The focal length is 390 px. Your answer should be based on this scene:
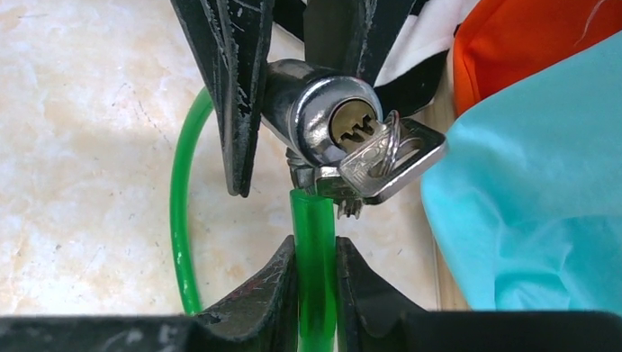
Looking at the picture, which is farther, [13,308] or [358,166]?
[13,308]

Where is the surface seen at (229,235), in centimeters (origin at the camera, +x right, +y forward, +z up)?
(-6.6, 31.7, -4.8)

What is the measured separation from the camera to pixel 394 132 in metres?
0.072

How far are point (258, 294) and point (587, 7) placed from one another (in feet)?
0.903

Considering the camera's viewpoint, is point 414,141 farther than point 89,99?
No

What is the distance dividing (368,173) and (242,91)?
0.044 m

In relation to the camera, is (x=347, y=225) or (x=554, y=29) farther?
(x=347, y=225)

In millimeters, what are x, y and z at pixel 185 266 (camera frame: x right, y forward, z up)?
(-93, 294, -68)

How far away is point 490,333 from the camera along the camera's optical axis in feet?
0.107

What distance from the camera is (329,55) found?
0.385ft

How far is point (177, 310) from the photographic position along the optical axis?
0.288m

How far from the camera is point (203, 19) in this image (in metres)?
0.120

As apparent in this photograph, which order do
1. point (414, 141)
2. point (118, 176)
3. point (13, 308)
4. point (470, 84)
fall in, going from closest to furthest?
1. point (414, 141)
2. point (13, 308)
3. point (118, 176)
4. point (470, 84)

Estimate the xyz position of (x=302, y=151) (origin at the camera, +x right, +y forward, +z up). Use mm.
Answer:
(-2, 83, 5)

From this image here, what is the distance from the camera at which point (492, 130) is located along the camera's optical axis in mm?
284

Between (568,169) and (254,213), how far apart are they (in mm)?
240

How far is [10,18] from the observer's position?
1.064ft

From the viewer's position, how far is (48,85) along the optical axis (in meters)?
0.315

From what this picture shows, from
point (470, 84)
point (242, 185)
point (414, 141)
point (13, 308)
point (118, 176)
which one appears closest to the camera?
point (414, 141)

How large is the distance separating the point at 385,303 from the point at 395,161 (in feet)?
0.109

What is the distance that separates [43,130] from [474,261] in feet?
1.159

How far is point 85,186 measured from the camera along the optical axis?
29.8 centimetres
